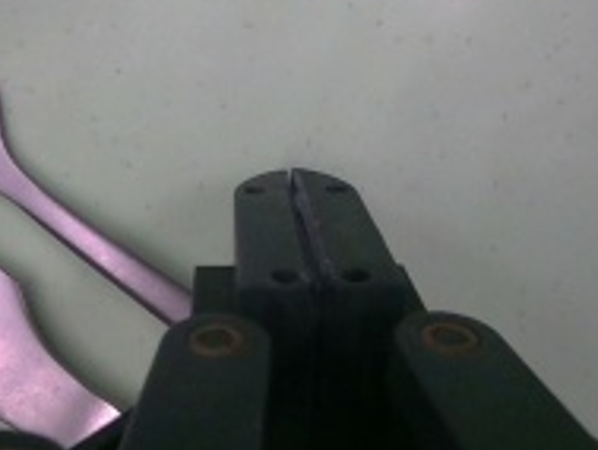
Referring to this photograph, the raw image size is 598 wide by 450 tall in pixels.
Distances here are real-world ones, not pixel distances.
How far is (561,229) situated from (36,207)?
0.286 feet

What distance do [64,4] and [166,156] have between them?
1.19 inches

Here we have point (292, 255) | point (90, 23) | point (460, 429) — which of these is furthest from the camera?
point (90, 23)

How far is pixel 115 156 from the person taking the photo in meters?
0.11

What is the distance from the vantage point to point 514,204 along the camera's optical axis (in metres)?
0.12

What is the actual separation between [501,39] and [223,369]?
77 millimetres

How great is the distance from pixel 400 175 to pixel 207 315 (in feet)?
0.17

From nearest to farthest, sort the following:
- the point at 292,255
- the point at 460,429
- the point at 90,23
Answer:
the point at 460,429 → the point at 292,255 → the point at 90,23

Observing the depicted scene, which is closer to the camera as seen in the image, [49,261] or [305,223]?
[305,223]

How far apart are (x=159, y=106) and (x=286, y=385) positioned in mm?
54

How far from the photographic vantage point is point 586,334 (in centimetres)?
12.0

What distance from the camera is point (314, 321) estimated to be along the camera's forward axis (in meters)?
0.08

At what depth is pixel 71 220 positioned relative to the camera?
0.11 m

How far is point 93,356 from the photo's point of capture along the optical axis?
11.3cm

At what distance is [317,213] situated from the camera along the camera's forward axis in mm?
88

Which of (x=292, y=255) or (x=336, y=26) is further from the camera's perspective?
(x=336, y=26)

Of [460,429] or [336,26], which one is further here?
[336,26]

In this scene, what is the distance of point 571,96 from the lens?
117 mm

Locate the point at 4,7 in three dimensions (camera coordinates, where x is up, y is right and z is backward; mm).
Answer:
(36, -49, -107)

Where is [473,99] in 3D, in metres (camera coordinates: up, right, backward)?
(0.021, 0.028, -0.116)

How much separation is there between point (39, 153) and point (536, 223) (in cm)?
8.3

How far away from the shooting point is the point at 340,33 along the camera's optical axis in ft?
0.37

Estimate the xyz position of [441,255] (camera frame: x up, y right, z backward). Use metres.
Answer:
(-0.005, 0.023, -0.117)
